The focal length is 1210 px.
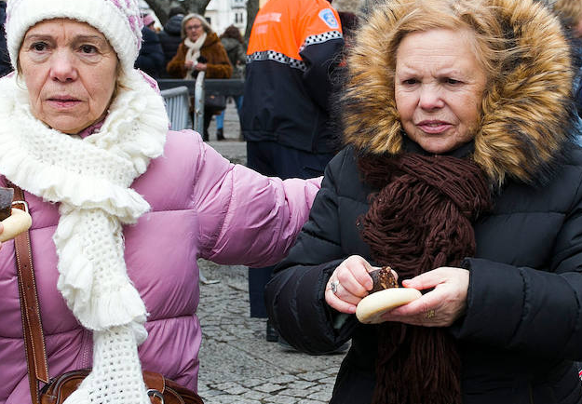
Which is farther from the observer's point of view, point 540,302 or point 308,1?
point 308,1

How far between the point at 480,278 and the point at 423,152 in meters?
0.37

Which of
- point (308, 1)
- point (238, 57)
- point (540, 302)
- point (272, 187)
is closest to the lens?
point (540, 302)

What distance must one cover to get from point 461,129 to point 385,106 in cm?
16

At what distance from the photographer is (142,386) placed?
226 cm

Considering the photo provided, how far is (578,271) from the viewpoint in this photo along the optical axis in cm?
220

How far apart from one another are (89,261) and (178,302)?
0.84 ft

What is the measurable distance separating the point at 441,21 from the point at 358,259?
49 cm

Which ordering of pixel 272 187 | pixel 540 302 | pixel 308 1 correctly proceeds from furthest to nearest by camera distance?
1. pixel 308 1
2. pixel 272 187
3. pixel 540 302

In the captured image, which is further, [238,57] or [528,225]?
[238,57]

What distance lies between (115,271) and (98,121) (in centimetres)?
34

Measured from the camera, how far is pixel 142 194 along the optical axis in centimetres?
243

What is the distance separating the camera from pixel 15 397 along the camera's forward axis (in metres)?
2.30

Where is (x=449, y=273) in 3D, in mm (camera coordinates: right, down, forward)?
(271, 122, 2057)

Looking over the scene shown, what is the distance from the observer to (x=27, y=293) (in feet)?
7.47

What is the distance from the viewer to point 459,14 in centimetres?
229

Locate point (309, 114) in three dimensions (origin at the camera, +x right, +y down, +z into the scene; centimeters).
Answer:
(11, -48, 673)

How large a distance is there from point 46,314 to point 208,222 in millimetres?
403

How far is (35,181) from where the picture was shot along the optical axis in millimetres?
2266

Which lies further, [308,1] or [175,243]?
[308,1]

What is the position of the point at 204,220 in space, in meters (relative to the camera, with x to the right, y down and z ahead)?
(-0.18, 0.04, 2.54)

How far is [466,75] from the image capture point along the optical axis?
2.28m

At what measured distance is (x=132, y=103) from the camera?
240 centimetres
